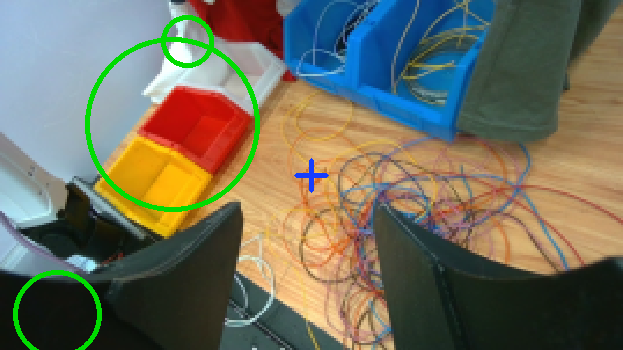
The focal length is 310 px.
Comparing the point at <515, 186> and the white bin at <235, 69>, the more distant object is the white bin at <235, 69>.
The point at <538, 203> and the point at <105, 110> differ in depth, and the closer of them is the point at <538, 203>.
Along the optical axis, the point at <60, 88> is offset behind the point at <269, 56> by 118mm.
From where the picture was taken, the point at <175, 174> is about 594mm away.
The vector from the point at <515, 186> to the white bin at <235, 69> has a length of 559mm.
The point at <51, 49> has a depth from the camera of 650mm.
